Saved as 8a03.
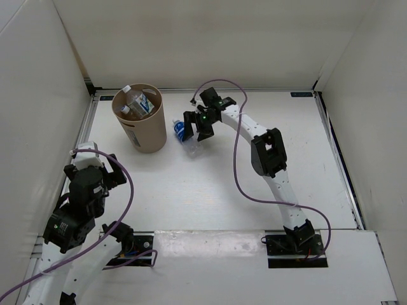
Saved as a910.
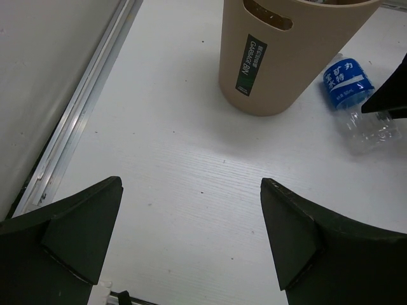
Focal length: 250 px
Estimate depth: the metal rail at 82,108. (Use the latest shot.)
The metal rail at 82,108 sits about 48.2 centimeters away.
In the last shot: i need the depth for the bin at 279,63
About 31.7 centimeters.
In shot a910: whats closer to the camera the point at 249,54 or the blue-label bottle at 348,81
Pretty sure it's the point at 249,54.
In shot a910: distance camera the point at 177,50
Looks like 50.9 centimeters.
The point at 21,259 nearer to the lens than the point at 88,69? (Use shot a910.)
yes
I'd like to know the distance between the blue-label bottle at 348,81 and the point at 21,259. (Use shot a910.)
50.2 centimeters
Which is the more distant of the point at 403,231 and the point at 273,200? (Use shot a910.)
The farther one is the point at 403,231.
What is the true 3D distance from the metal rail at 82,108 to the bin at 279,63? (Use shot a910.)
Estimated: 37.0 centimeters.
